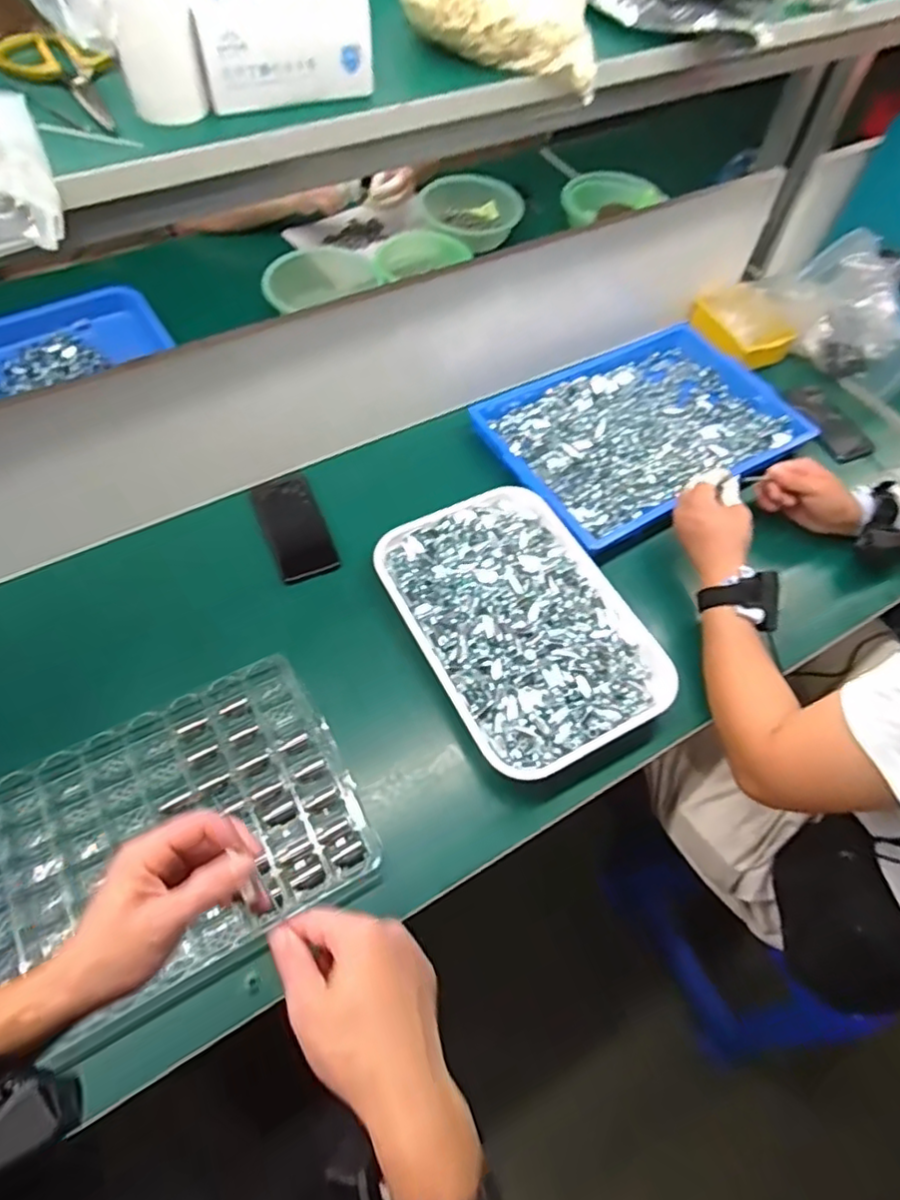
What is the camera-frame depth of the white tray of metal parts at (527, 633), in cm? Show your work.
Edge pixels: (457, 502), (602, 747)
Real size parallel to the image plane ≈ 33.6 cm
Apparent size = √((602 − 457)² + (747 − 502)²) = 285 px
Focal length ≈ 640 px
Depth = focal length × real size ÷ apparent size = 640 × 33.6 ÷ 285 = 75.5 cm
